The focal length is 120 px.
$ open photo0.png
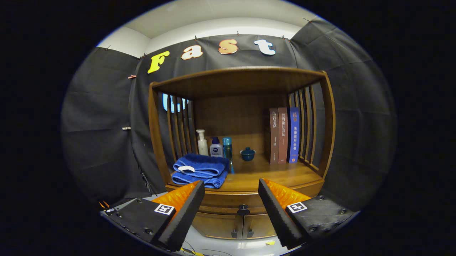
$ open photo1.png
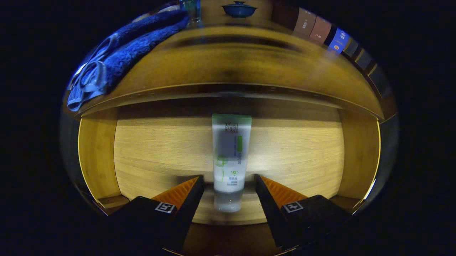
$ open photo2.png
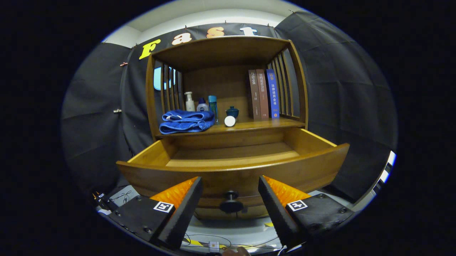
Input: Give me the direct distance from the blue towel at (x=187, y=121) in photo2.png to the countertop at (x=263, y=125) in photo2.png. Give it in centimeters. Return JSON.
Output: {"estimate_cm": 24.8}
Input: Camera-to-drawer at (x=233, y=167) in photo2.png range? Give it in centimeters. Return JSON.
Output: {"estimate_cm": 15.0}
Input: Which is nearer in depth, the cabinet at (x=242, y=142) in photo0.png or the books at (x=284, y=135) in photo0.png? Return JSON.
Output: {"estimate": "books"}
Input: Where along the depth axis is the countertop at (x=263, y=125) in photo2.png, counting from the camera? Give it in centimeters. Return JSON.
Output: {"estimate_cm": 36.7}
